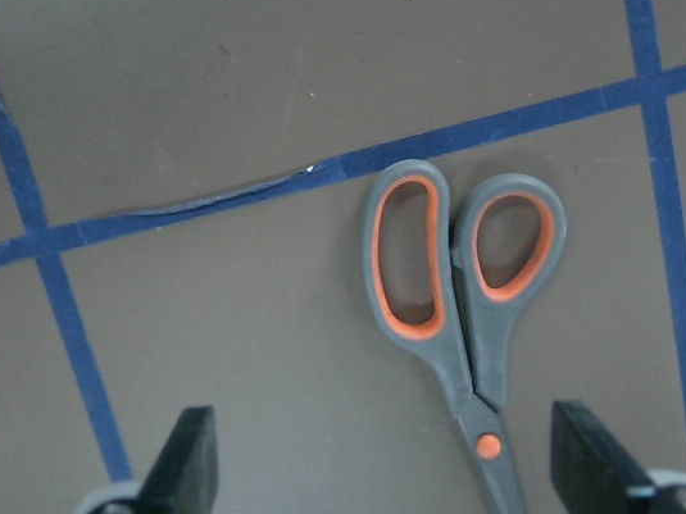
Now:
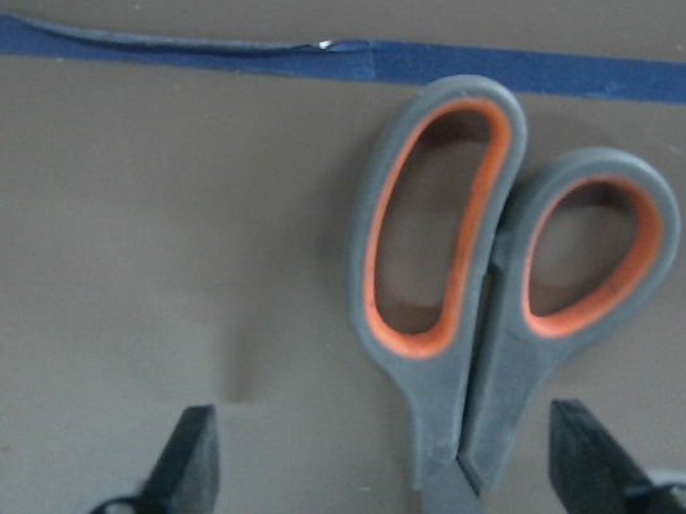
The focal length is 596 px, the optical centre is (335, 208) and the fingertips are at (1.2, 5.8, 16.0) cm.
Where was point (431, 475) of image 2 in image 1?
[461, 408]
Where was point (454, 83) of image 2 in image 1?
[393, 171]
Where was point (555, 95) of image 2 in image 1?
[461, 150]
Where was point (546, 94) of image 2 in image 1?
[456, 151]
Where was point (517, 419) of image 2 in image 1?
[502, 357]
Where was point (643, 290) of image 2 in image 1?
[553, 254]
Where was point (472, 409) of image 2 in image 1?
[473, 359]
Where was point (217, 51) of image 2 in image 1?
[247, 193]
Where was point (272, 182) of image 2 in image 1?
[304, 259]
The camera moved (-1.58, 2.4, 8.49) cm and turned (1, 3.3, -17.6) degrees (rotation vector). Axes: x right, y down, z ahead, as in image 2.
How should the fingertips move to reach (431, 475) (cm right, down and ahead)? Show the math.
In image 1: (461, 408)
Lens distortion: small
Corrected for the turn = (461, 408) rotated by (-1, -3.3, 17.6) degrees = (359, 442)
Parallax in x = 359 - 431 = -72 px
Pixels from centre = 359 - 335 = 24 px
Depth = (focal length · move right - pixels from centre · move ahead) / parallax = (596 · (-1.58) - 24 · 8.49) / (-72) = (-941.68 - 203.76) / (-72) = -1145.44 / (-72) = 15.9 cm
Right of the camera = (x - centre x) · depth / focal length = (431 - 335) · 15.9 / 596 = 2.6 cm
Down from the camera = (y - centre y) · depth / focal length = (475 - 208) · 15.9 / 596 = 7.1 cm
From the fingertips = (right, down, depth) - fingertips = (2.6, 7.1, 15.9) - (1.2, 5.8, 16.0) = (1.4, 1.3, -0.1) cm
If I closed now, would that point be between the fingertips? maybe
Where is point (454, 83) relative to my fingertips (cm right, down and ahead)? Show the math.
In image 1: (393, 171)
Lens distortion: small
Corrected for the turn = (393, 171) rotated by (-1, -3.3, 17.6) degrees = (366, 195)
Parallax in y = 195 - 83 = 112 px
Pixels from centre = 195 - 208 = -13 px
Depth = (focal length · move down - pixels from centre · move ahead) / parallax = (596 · 2.4 - (-13) · 8.49) / 112 = (1430.4 - (-110.37)) / 112 = 1540.77 / 112 = 13.8 cm
Right of the camera = (x - centre x) · depth / focal length = (454 - 335) · 13.8 / 596 = 2.8 cm
Down from the camera = (y - centre y) · depth / focal length = (83 - 208) · 13.8 / 596 = -2.9 cm
From the fingertips = (right, down, depth) - fingertips = (2.8, -2.9, 13.8) - (1.2, 5.8, 16.0) = (1.6, -8.7, -2.2) cm
If I closed now, would that point be between the fingertips? no
